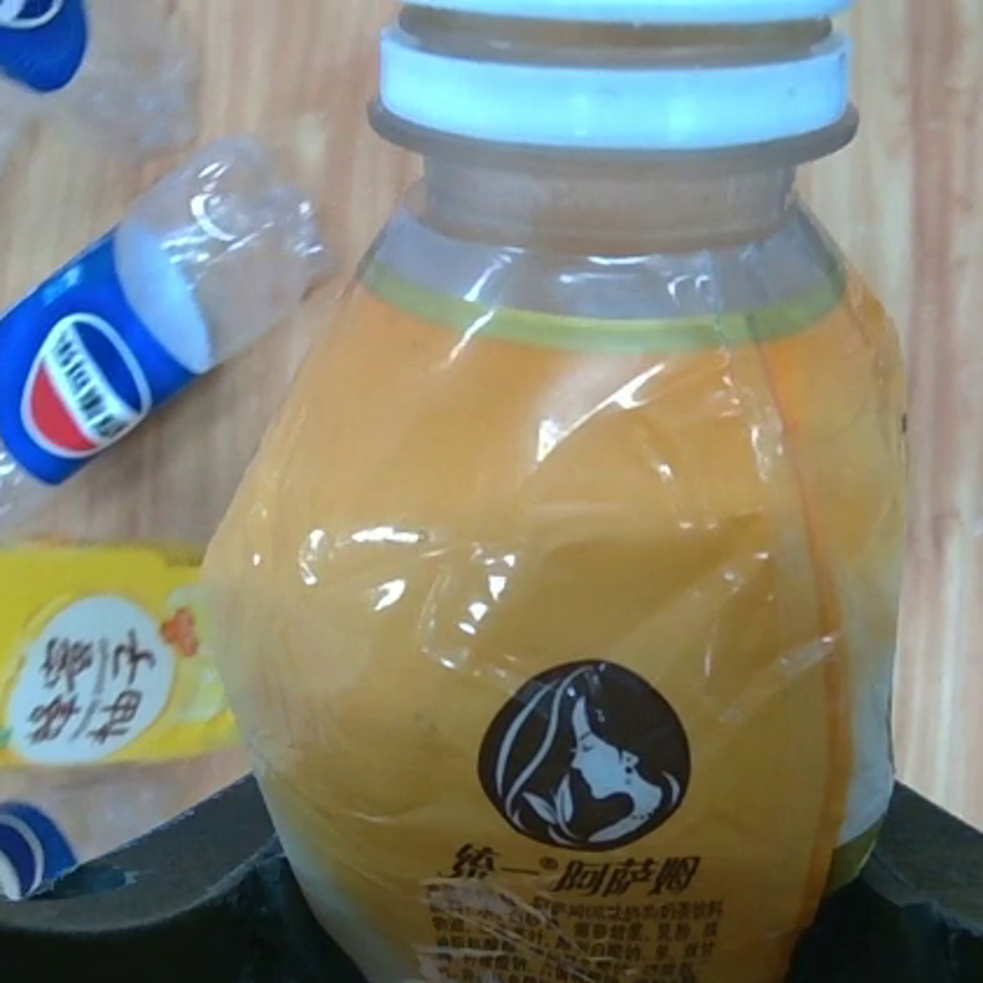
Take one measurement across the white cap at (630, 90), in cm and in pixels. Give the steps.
True size ≈ 2.8 cm
Endpoints: (381, 88), (848, 93)
Apparent size = √((848 - 381)² + (93 - 88)²) = 467 px
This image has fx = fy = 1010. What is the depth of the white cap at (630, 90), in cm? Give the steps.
Distance from the camera = focal length · true size / apparent size = 1010 · 2.8 / 467 = 6.1 cm
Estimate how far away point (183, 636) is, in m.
0.297
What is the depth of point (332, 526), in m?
0.063
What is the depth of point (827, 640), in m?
0.064
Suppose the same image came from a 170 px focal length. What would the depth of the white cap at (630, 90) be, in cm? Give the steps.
Distance from the camera = focal length · true size / apparent size = 170 · 2.8 / 467 = 1.0 cm
